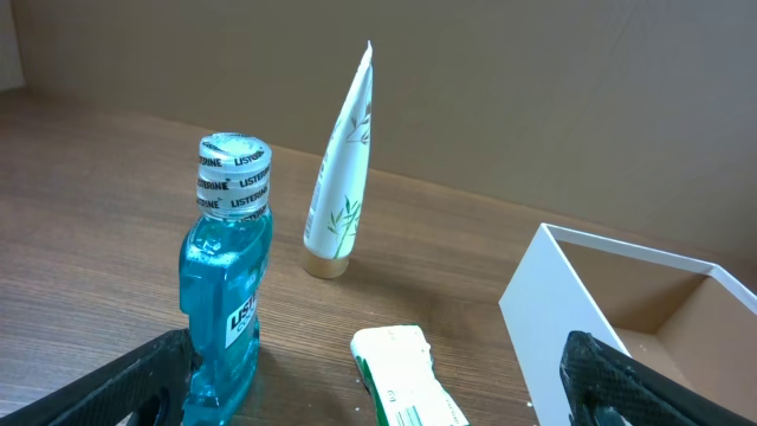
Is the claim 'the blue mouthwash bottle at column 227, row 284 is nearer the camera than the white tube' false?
no
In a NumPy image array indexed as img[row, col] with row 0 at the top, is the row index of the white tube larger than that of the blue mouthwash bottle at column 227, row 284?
no
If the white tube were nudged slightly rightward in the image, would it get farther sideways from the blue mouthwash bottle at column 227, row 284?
yes
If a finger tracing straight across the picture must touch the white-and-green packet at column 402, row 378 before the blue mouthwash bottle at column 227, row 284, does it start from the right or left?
right
